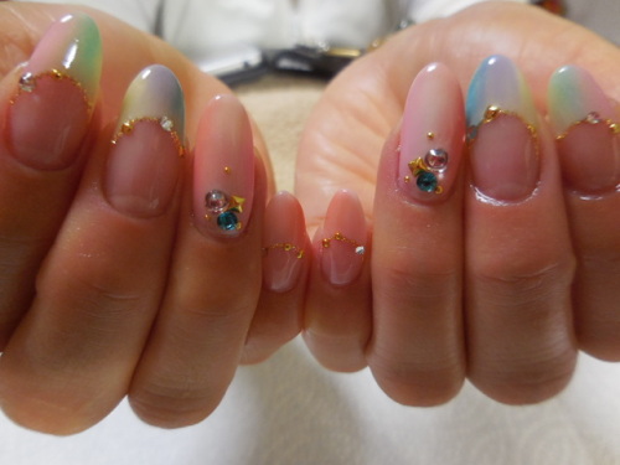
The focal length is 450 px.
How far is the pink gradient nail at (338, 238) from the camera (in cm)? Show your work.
Edge pixels: (357, 198), (327, 281)
Actual size ≈ 1.8 cm
Apparent size = √((357 - 327)² + (281 - 198)²) = 88 px
Depth = focal length · actual size / apparent size = 450 · 1.8 / 88 = 9.2 cm
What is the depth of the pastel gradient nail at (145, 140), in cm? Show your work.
Edge pixels: (162, 65), (133, 216)
Actual size ≈ 2.7 cm
Apparent size = √((162 - 133)² + (216 - 65)²) = 154 px
Depth = focal length · actual size / apparent size = 450 · 2.7 / 154 = 7.9 cm
